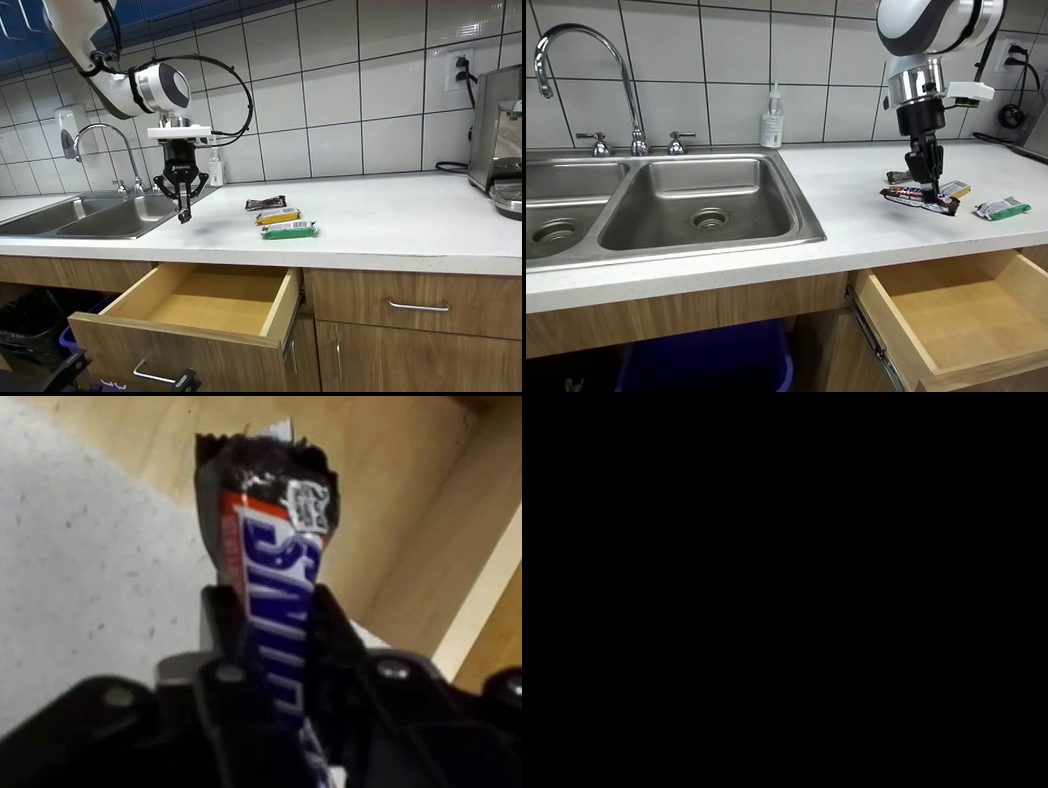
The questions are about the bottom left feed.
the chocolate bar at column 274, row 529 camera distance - 16 cm
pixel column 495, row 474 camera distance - 41 cm
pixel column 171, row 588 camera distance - 25 cm
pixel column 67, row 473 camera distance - 24 cm
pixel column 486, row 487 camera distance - 41 cm
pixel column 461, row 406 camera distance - 46 cm
